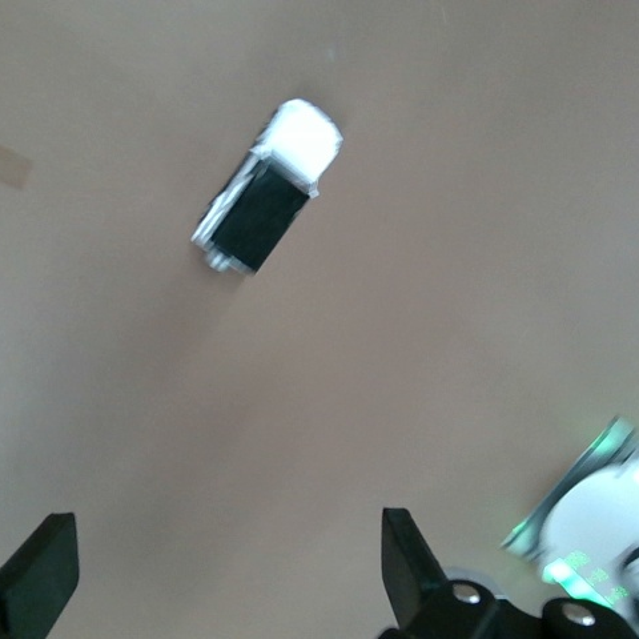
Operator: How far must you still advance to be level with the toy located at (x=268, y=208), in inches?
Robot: Approx. 8.6 inches.
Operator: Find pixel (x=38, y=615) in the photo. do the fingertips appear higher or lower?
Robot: Higher.
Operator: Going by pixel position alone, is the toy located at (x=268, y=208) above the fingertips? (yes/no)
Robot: Yes.
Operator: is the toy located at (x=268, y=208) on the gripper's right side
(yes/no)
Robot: Yes.
